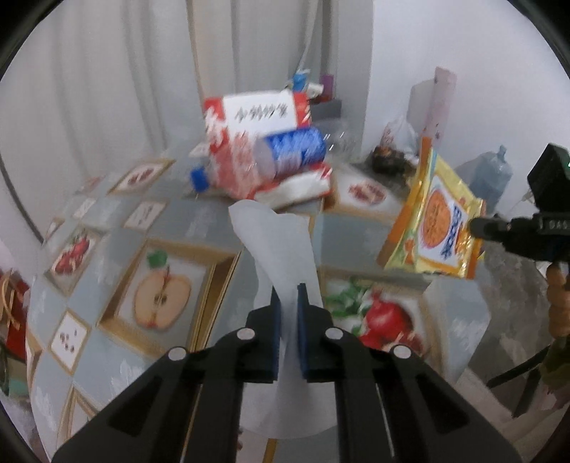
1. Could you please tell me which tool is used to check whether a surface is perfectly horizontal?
A spirit level
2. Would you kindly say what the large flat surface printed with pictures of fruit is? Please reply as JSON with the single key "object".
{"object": "table"}
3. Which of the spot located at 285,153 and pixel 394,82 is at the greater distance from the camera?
Pixel 394,82 is further away.
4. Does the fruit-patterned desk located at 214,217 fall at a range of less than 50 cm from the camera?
Yep
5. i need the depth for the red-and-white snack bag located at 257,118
About 28.0 cm.
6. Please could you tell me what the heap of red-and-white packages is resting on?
The fruit-patterned table
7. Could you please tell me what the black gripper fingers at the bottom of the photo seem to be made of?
Plastic or coated metal
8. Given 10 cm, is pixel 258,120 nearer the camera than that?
Nope
